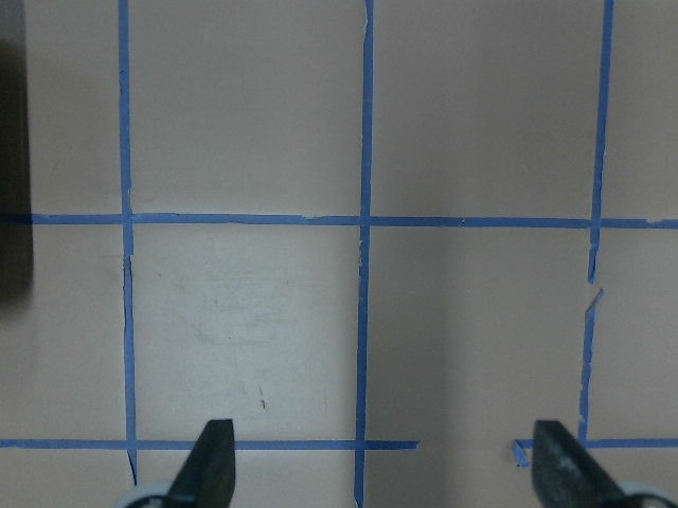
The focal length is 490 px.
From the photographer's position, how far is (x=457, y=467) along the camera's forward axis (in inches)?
20.86

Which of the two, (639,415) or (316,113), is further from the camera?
(639,415)

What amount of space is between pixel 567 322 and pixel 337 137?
1.016 feet

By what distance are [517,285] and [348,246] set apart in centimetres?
18.2

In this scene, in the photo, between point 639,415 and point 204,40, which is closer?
point 204,40

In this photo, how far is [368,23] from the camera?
1.595 feet

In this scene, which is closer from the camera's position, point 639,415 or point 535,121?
point 535,121

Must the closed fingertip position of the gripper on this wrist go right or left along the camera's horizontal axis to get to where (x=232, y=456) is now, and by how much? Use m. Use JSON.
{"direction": "left", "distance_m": 0.045}

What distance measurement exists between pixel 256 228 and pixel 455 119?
22.9 centimetres

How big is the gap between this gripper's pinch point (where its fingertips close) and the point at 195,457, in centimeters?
6.2

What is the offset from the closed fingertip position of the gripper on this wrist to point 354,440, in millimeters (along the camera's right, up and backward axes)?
(1, -140, -363)

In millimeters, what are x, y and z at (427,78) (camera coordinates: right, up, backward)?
(86, 178, -493)

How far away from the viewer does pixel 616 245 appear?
0.51 m

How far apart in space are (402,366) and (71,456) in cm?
36.0

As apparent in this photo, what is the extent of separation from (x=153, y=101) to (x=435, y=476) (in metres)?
0.49

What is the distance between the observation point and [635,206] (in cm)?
51.2

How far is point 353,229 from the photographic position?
50.4 cm

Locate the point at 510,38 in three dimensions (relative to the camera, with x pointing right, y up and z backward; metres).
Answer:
(0.169, 0.218, -0.492)

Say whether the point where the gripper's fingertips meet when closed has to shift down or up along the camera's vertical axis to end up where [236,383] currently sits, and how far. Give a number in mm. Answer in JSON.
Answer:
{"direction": "down", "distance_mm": 76}

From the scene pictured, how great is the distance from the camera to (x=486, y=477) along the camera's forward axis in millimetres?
532

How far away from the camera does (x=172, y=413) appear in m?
0.51

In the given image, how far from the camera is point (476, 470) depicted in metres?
0.53

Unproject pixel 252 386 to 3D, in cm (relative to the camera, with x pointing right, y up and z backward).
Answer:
(-9.3, -13.7, -51.4)

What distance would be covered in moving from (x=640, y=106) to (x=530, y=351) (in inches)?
10.93

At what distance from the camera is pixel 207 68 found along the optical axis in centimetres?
48.5
